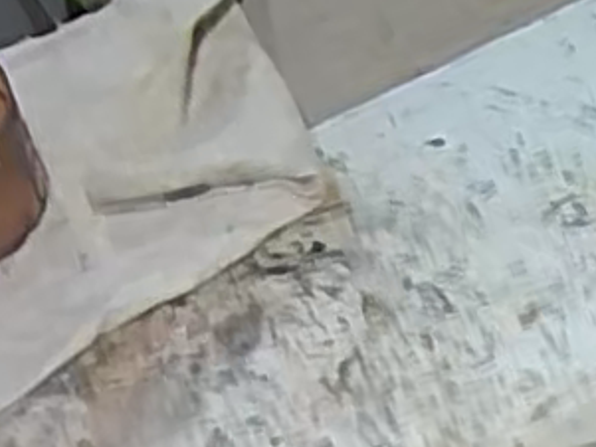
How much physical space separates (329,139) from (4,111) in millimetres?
152

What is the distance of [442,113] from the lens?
61.2 cm

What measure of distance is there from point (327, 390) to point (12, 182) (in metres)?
0.177

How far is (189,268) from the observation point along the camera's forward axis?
55.7 centimetres

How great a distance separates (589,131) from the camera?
0.583 m

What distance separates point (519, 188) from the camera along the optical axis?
22.09 inches

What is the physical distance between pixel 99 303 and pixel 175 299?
31 mm

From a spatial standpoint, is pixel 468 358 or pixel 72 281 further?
pixel 72 281

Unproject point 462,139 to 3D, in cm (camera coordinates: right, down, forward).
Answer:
(7.8, -4.0, 59.7)

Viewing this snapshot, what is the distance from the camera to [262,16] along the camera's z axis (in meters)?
0.700

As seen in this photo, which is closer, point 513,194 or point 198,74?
point 513,194

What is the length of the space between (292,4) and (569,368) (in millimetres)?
304

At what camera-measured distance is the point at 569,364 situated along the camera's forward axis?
1.629ft

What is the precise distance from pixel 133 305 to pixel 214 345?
0.138ft

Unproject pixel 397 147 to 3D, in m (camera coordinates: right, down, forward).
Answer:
(0.047, -0.036, 0.600)

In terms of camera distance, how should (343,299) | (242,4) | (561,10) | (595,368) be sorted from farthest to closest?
(242,4)
(561,10)
(343,299)
(595,368)

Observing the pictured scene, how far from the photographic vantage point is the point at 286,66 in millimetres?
675

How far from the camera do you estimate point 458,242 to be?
1.800 ft

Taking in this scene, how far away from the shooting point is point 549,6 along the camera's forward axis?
661mm

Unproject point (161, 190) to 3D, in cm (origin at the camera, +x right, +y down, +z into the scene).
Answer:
(-6.1, -1.5, 58.5)

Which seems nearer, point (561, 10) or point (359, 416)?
point (359, 416)

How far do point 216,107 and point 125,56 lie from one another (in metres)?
0.094

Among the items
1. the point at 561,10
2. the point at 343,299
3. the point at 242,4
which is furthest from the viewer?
the point at 242,4
